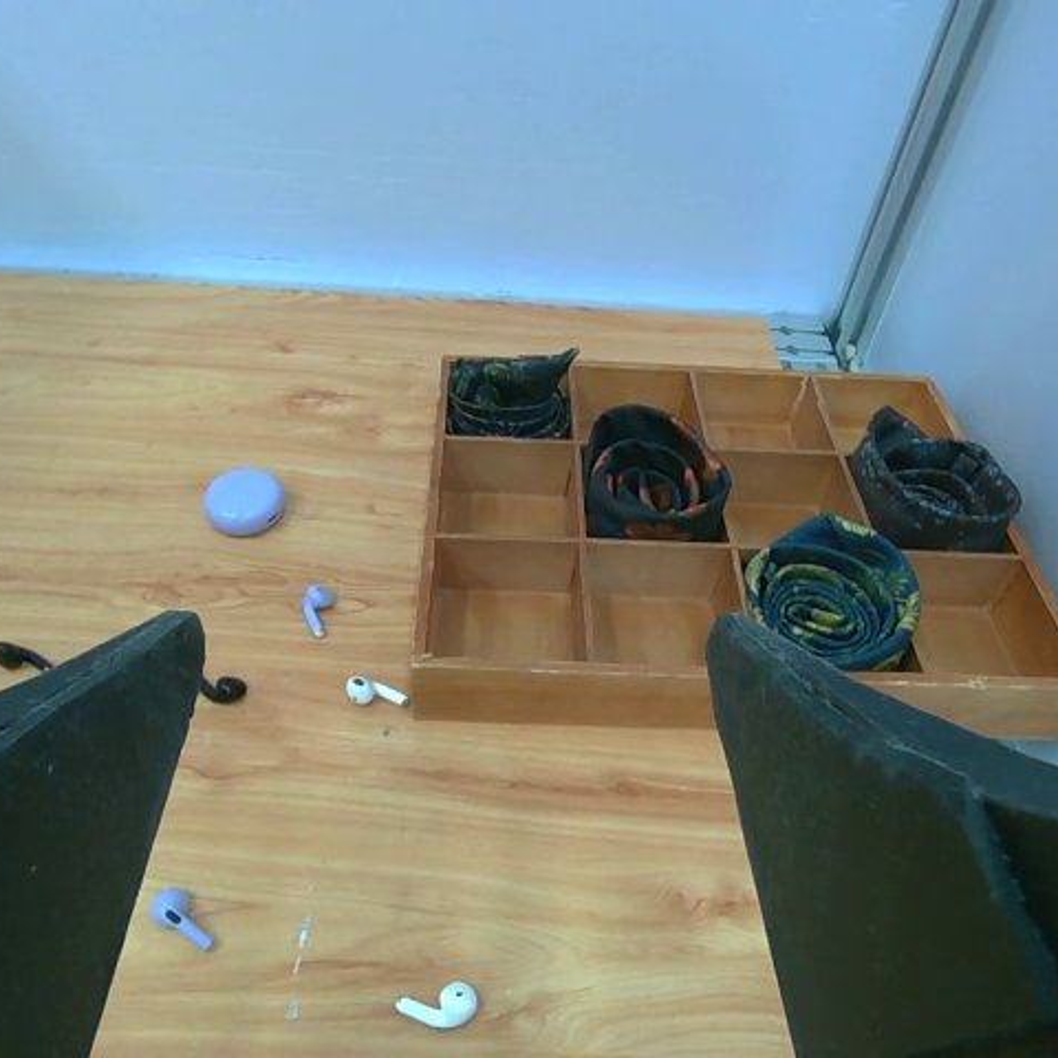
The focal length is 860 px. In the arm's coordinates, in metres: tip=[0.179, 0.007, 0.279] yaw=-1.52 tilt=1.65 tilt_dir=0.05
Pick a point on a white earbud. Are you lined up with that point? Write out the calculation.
White earbud: pixel (459, 1001)
Going straight down, the gripper lands at: (444, 1052)
Error right in the picture: about 0.006 m
Error up in the picture: about 0.017 m
Picture right, in the arm's axes = (cos(yaw), sin(yaw)) = (cos(-1.52), sin(-1.52)) = (0.051, -0.999)
Picture up, in the arm's axes = (-sin(yaw), cos(yaw)) = (0.999, 0.051)
Move = error right * picture right + error up * picture up = 0.006 * (0.051, -0.999) + 0.017 * (0.999, 0.051) = (0.017, -0.005) m
New position = tip + move = (0.179, 0.007) + (0.017, -0.005) = (0.196, 0.002) m
Distance to move = sqrt(0.017^2 + (-0.005)^2) = 0.018 m
Lined up (within 0.02 m)? 0.018 < 0.02, so yes
